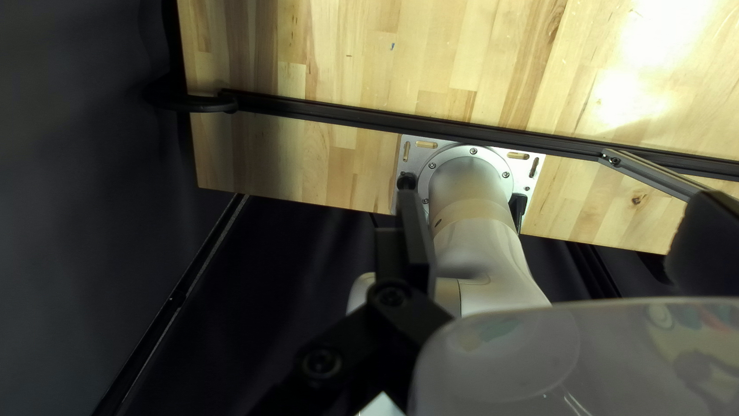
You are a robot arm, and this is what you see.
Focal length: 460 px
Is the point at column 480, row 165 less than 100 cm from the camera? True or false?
True.
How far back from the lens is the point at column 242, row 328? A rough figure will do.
Approximately 77 cm.
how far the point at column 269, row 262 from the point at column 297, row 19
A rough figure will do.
Approximately 48 cm.
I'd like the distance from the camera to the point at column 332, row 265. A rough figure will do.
Approximately 89 cm.
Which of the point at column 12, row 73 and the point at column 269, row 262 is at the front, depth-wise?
The point at column 12, row 73.
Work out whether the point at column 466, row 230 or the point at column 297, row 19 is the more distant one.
The point at column 297, row 19.
